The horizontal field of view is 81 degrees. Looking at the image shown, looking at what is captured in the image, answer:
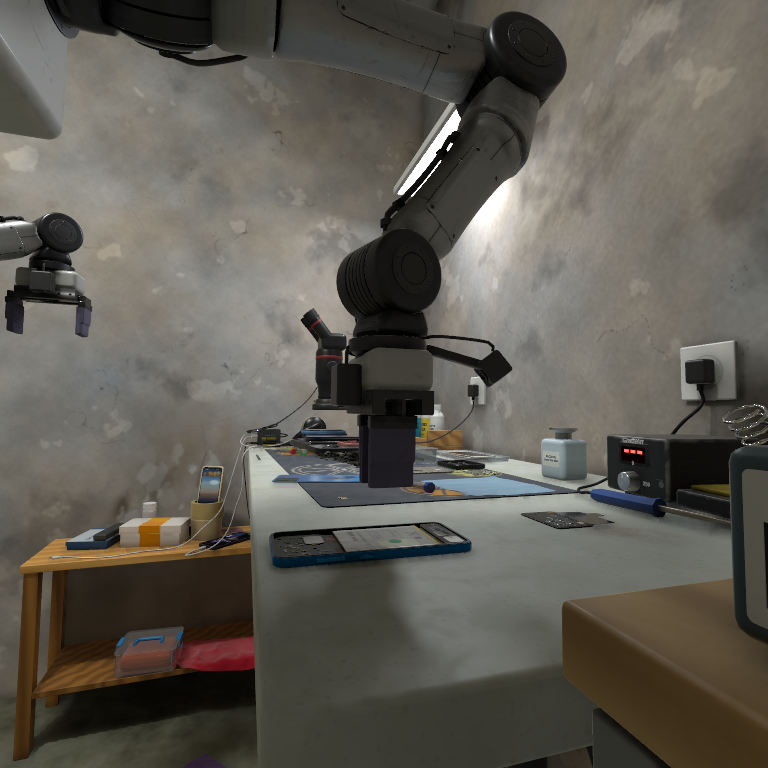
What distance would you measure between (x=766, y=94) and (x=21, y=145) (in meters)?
1.897

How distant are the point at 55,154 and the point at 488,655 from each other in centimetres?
188.1

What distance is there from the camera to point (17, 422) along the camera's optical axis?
4.550 feet

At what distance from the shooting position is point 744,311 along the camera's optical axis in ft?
2.070

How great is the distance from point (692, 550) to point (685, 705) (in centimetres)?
33.6

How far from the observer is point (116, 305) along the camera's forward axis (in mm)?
1484

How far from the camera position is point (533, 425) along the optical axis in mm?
1086

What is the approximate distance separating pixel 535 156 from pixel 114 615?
181.9 cm

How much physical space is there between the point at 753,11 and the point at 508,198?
61.7 centimetres

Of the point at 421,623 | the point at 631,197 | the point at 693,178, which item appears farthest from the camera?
the point at 631,197

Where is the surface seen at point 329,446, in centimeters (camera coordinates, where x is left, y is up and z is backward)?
(14.1, -16.1, -116.2)

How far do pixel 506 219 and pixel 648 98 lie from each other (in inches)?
17.95

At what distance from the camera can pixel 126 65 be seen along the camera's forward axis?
153.3cm

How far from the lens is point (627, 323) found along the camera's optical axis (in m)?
0.825

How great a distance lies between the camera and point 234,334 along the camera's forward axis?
1.588 metres

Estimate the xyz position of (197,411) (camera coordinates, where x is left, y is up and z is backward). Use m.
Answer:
(0.638, -0.094, -1.538)

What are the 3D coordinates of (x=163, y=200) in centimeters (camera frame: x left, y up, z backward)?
(75.6, 62.9, -154.4)

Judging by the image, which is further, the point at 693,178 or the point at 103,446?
the point at 103,446

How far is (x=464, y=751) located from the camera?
19.0 centimetres

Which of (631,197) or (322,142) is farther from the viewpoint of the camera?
(322,142)

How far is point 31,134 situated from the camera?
0.410 metres

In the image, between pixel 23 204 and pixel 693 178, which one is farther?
pixel 23 204

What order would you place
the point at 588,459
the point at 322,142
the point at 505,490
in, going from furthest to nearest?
the point at 322,142
the point at 588,459
the point at 505,490
